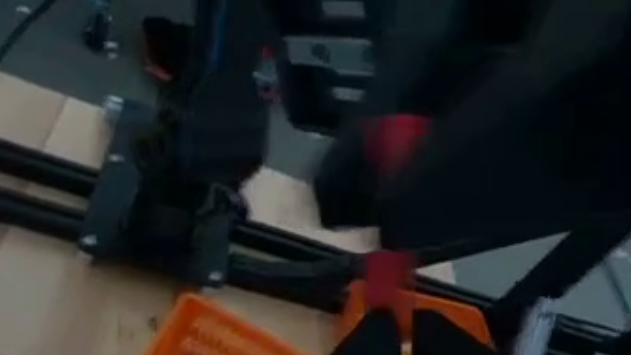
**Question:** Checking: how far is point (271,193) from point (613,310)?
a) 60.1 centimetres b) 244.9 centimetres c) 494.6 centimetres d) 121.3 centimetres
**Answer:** b

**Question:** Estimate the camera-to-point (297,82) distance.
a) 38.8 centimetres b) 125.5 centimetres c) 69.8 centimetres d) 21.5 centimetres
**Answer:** d

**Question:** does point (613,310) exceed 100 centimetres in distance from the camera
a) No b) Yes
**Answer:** b

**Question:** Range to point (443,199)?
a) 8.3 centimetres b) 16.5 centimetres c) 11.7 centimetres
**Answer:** c

